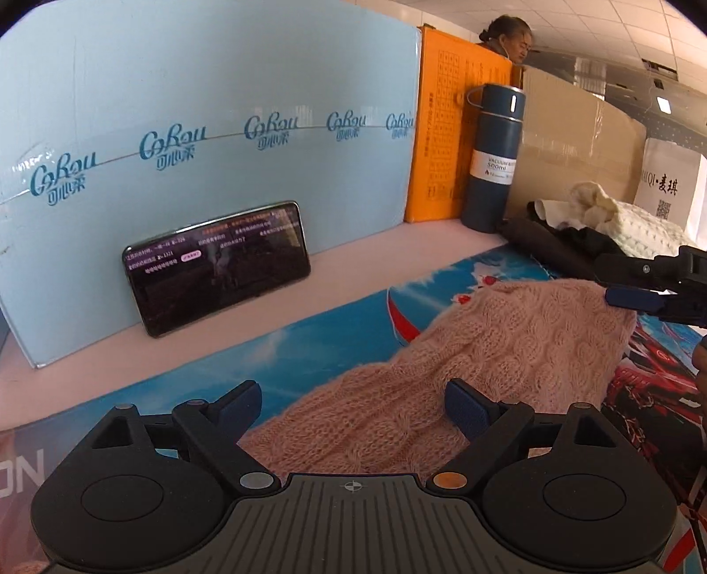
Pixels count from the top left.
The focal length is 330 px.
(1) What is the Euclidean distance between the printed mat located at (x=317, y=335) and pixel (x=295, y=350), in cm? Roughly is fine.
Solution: 2 cm.
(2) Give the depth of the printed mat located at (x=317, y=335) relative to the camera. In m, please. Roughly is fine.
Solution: 0.24 m.
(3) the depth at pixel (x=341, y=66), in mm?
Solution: 259 mm.
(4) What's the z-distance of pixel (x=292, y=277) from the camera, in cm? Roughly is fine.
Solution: 30 cm.
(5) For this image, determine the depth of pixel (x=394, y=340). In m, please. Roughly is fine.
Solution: 0.24 m.
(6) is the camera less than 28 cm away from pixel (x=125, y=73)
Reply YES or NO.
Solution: YES.
